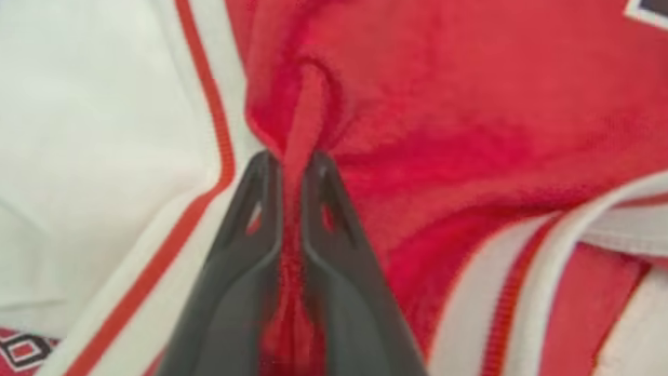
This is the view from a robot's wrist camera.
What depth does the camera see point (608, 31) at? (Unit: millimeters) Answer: 116mm.
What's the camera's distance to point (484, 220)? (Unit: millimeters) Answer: 121mm.
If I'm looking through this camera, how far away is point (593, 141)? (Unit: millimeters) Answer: 116mm.
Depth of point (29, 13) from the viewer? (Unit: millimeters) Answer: 114mm.
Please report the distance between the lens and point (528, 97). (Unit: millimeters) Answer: 112mm.
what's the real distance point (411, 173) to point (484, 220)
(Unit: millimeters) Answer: 20mm.
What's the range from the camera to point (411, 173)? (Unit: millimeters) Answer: 117mm.
